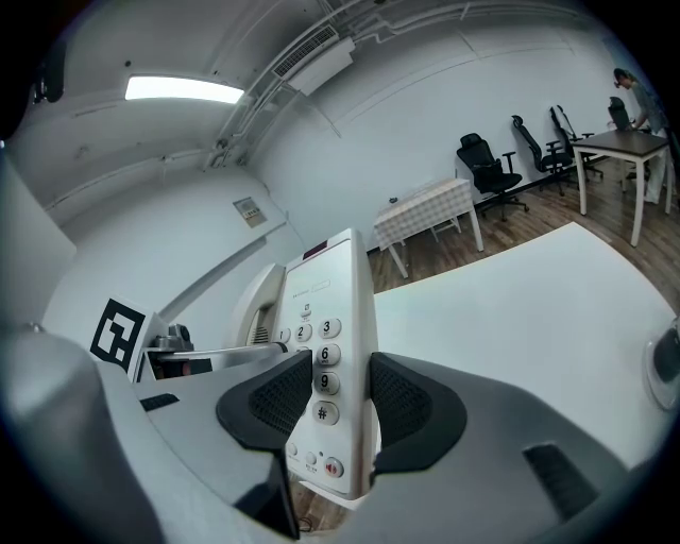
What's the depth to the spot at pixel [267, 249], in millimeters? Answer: 2647 mm
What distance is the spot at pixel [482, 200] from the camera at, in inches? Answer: 74.1 in
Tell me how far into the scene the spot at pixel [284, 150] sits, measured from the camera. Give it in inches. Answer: 94.3 in
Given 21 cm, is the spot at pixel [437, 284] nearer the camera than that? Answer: no
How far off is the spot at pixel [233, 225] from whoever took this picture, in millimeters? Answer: 2205 mm
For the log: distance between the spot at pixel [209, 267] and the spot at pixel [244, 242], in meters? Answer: 0.688 m
